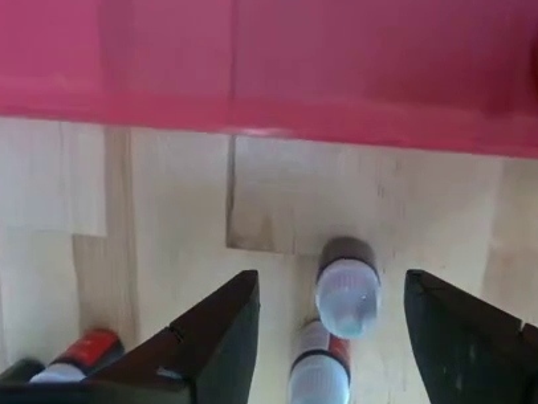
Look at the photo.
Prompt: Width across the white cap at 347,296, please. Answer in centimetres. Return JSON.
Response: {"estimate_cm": 1.7}

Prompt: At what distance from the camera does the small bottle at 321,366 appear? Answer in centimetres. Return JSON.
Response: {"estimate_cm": 12.3}

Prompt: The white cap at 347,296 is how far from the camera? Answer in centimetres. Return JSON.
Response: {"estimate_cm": 10.9}

